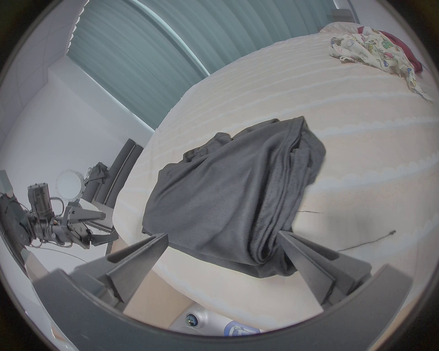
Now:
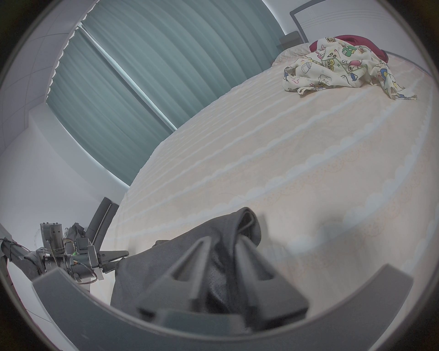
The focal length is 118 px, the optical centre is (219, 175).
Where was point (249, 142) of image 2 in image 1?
[296, 81]
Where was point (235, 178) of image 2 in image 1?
[285, 99]
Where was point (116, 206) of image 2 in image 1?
[141, 147]
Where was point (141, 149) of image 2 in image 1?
[170, 93]
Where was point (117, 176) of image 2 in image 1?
[143, 120]
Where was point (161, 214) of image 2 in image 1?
[212, 126]
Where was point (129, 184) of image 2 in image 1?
[155, 126]
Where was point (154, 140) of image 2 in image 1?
[185, 85]
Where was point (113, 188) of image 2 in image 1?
[138, 131]
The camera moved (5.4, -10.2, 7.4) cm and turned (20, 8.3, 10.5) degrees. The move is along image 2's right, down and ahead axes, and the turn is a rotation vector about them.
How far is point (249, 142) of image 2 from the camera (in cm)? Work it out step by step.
Same point in image 1: (296, 81)
Lens distortion: too large to triangulate
Depth ≈ 22.6 cm
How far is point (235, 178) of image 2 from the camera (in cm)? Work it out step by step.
Same point in image 1: (285, 99)
Lens distortion: too large to triangulate
Depth ≈ 18.7 cm
